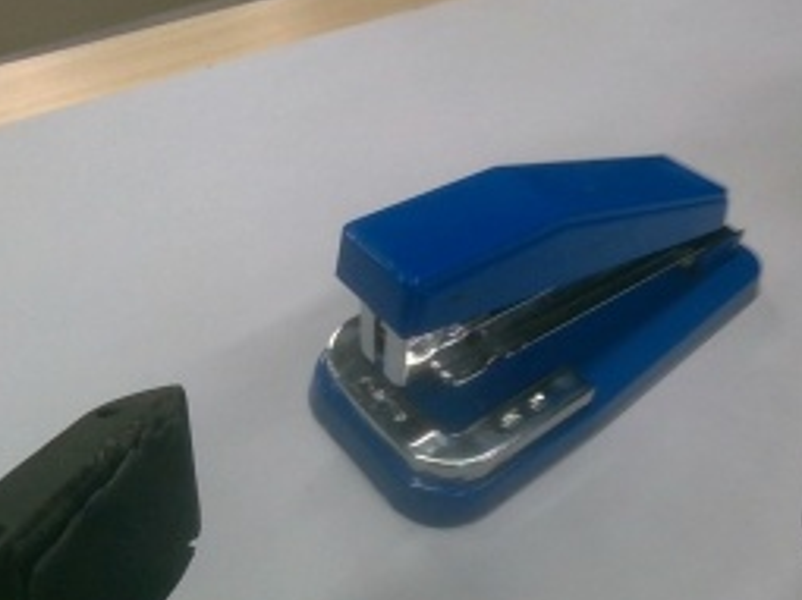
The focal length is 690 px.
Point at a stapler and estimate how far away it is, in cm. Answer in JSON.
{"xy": [545, 278], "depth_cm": 14.4}
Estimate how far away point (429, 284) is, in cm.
12.1
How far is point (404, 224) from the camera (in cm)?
12.9
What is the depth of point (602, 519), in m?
0.154
